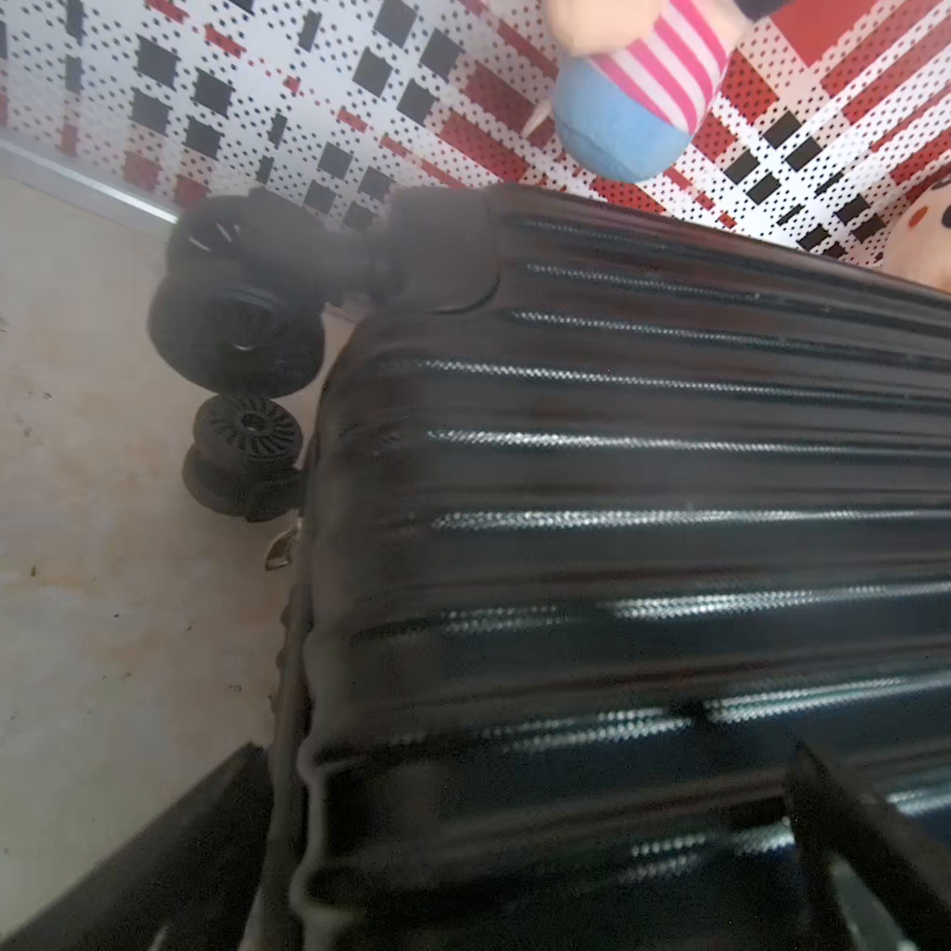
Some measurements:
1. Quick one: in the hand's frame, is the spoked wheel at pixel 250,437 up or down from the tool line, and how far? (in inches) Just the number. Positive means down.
0.8
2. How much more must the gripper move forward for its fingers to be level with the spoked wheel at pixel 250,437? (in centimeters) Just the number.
18.9
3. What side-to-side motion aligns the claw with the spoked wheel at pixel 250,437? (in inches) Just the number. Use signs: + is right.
-5.5
